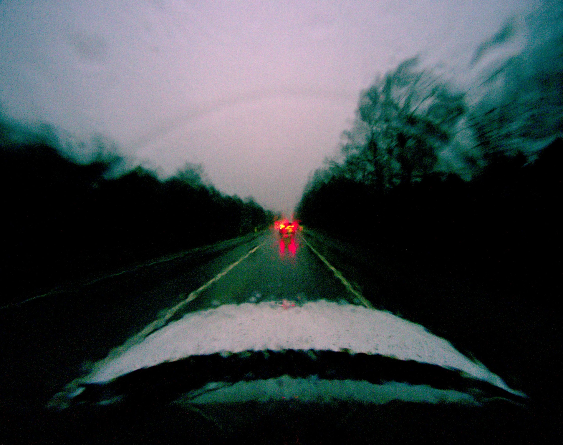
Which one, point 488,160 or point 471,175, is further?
point 471,175

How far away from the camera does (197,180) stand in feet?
106

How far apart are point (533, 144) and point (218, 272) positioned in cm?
1322

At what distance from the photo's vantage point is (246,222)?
41309 millimetres

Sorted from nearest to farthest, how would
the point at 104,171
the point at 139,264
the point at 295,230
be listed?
the point at 139,264 → the point at 104,171 → the point at 295,230

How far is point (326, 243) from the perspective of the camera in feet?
47.0

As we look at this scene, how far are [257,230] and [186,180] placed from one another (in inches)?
570

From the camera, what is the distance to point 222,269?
6.66 meters

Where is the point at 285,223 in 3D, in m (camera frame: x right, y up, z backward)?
(0.05, -0.29, -22.99)

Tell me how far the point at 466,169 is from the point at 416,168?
459 centimetres

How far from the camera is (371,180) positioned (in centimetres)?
2030

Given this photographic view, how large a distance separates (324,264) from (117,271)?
6.85 meters

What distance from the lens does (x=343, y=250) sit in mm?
10521

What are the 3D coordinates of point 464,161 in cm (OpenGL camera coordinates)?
(916, 304, -1081)

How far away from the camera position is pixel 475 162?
1059 cm

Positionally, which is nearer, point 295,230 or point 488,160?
point 488,160

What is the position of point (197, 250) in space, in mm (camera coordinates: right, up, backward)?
(-5141, -1668, -12259)

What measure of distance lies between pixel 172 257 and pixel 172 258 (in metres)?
0.12

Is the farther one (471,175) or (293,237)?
(293,237)

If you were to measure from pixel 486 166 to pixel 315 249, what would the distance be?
8.91 meters

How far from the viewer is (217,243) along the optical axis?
16.0 m

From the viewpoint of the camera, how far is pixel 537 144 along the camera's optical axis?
27.6 ft

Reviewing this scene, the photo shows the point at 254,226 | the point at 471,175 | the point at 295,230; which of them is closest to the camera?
the point at 471,175
